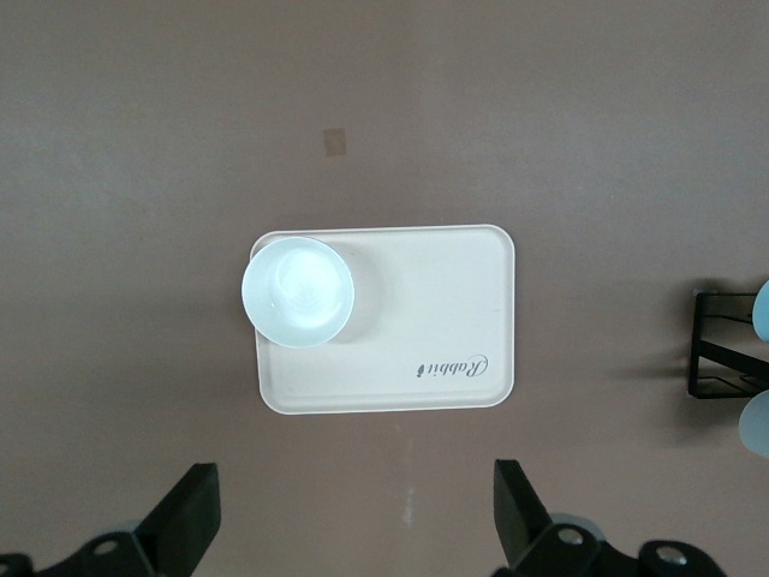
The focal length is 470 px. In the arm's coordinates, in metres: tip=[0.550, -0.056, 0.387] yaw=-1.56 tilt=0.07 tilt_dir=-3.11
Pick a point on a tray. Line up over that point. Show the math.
Tray: at (445, 311)
Where the gripper would land: (379, 293)
Gap right in the picture ~ 0.078 m
Gap up in the picture ~ -0.023 m
Picture right, in the arm's axes = (cos(yaw), sin(yaw)) = (cos(-1.56), sin(-1.56)) = (0.011, -1.000)
Picture up, in the arm's axes = (-sin(yaw), cos(yaw)) = (1.000, 0.011)
Move = gap right * picture right + gap up * picture up = 0.078 * (0.011, -1.000) + (-0.023) * (1.000, 0.011) = (-0.022, -0.078) m
Goal = tip + move = (0.550, -0.056) + (-0.022, -0.078) = (0.528, -0.134) m
Length of the move = sqrt((-0.022)**2 + (-0.078)**2) = 0.081 m
Lined up before the move (within 0.02 m)? 0.081 >= 0.02, so no
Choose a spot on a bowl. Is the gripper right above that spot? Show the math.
Bowl: at (296, 291)
Where the gripper would land: (379, 293)
Gap right in the picture ~ -0.094 m
Gap up in the picture ~ 0.007 m
Picture right, in the arm's axes = (cos(yaw), sin(yaw)) = (cos(-1.56), sin(-1.56)) = (0.011, -1.000)
Picture up, in the arm's axes = (-sin(yaw), cos(yaw)) = (1.000, 0.011)
Move = gap right * picture right + gap up * picture up = -0.094 * (0.011, -1.000) + 0.007 * (1.000, 0.011) = (0.006, 0.094) m
Goal = tip + move = (0.550, -0.056) + (0.006, 0.094) = (0.556, 0.038) m
Length of the move = sqrt(0.006**2 + 0.094**2) = 0.094 m
Lined up (within 0.02 m)? 0.094 >= 0.02, so no
